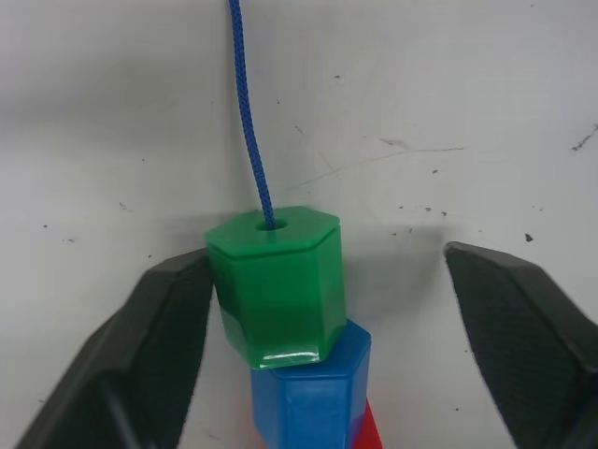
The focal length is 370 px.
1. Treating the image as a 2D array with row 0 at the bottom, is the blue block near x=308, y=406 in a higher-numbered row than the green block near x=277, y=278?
no
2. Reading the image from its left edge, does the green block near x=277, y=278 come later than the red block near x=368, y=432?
no
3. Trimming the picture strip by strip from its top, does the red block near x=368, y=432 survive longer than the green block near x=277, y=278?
yes
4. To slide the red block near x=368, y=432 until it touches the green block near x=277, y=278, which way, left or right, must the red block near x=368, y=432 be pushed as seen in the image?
left
